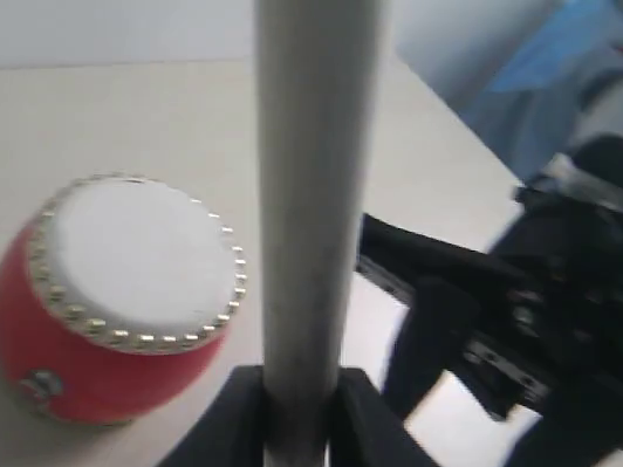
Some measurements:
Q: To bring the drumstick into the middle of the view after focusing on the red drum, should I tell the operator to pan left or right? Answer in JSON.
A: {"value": "right"}
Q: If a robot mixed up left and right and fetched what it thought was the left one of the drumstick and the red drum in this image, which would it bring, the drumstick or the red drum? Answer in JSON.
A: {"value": "the drumstick"}
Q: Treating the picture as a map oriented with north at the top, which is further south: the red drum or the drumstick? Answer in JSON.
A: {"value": "the red drum"}
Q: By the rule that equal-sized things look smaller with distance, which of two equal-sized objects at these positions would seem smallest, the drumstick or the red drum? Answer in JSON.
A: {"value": "the red drum"}
